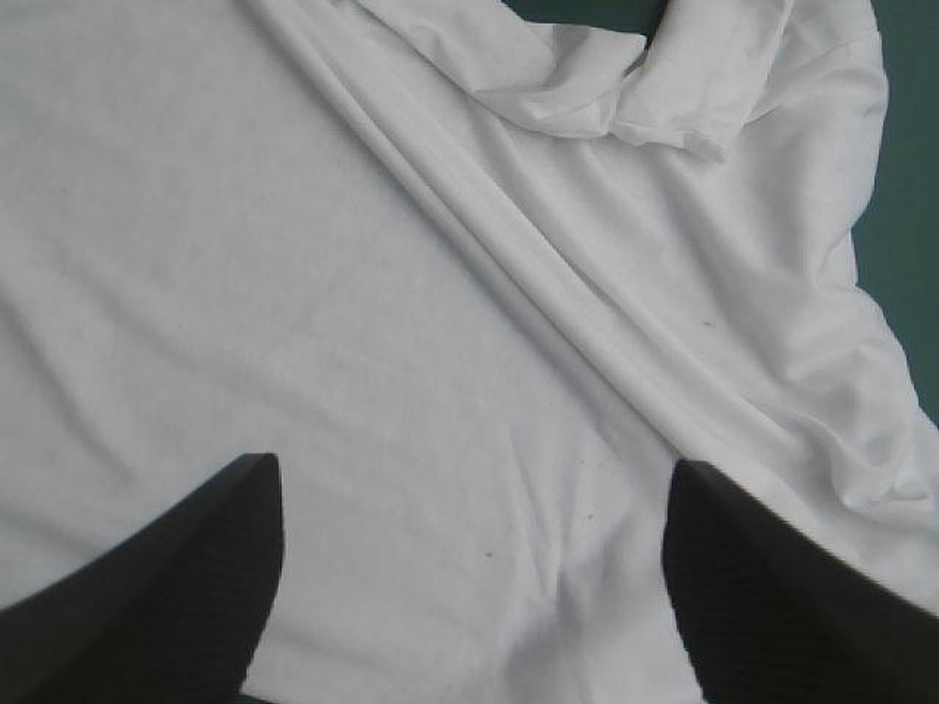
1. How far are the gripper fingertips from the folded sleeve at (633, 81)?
~12.1 inches
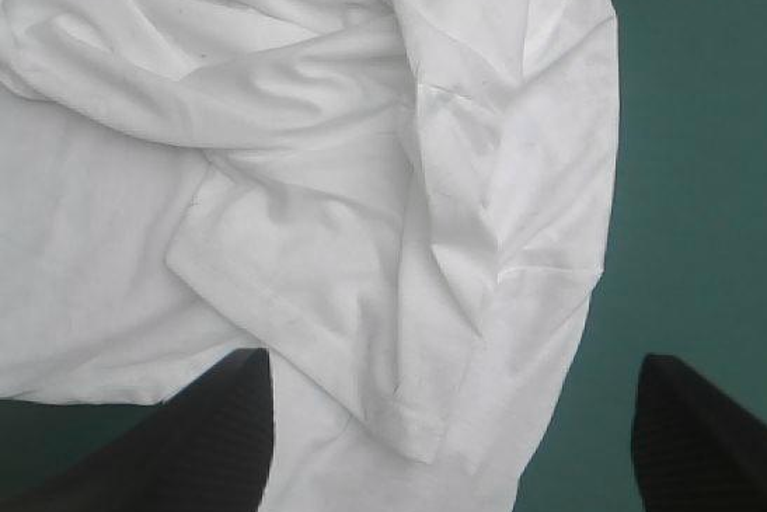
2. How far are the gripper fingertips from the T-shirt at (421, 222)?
~9.3 inches
